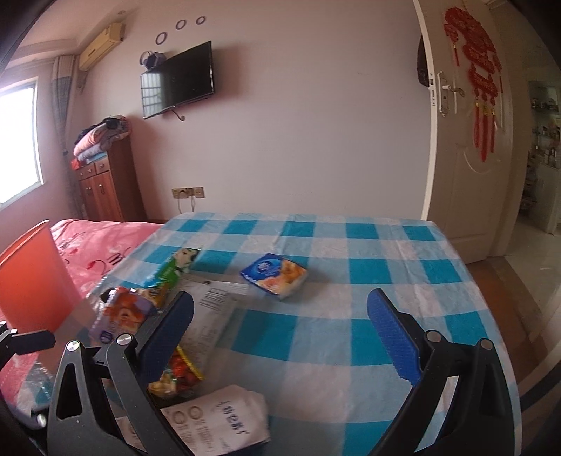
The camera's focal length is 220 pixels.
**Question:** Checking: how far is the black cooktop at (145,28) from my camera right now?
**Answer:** I can't see the black cooktop here.

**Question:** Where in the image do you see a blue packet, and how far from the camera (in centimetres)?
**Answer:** (275,275), 25.6cm

